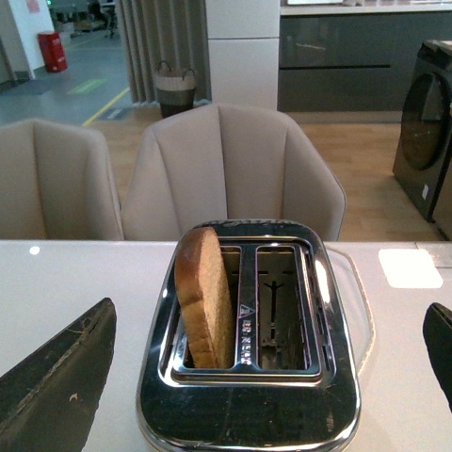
Operator: Estimate the vertical offset, in the gripper frame, from the end-effector axis to the toaster at (x=248, y=377).
Robot: Estimate: 141 millimetres down.
Operator: Tell me how much farther the gripper must advance to line up with the toaster at (x=248, y=377).
Robot: 92 millimetres.
Operator: How big is the gap between the gripper tips and the bread at (x=203, y=297)?
Robot: Something like 178 millimetres.
Operator: what's the side-to-side gap from the fingers to the toaster at (x=248, y=377)
Robot: I'd say 2 millimetres left.
